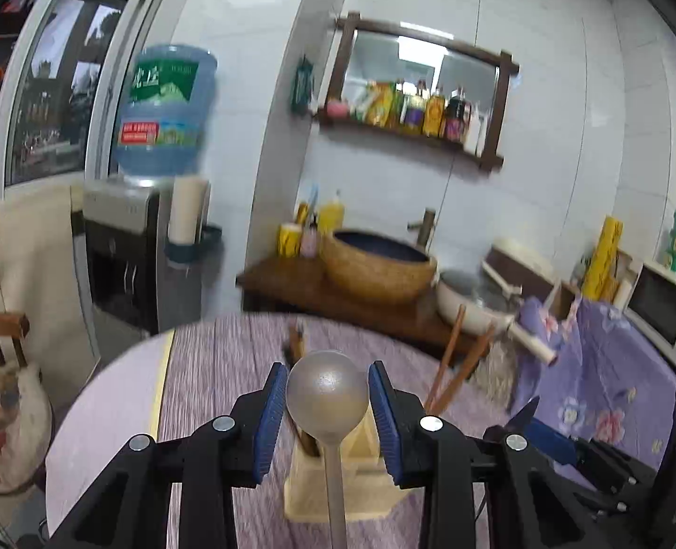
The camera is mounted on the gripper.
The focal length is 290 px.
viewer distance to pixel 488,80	35in.
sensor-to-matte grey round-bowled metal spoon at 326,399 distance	4in.
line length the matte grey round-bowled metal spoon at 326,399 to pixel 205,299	38in.
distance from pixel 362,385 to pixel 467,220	45in.
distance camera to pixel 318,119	42in.
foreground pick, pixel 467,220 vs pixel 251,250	Pixel 251,250.
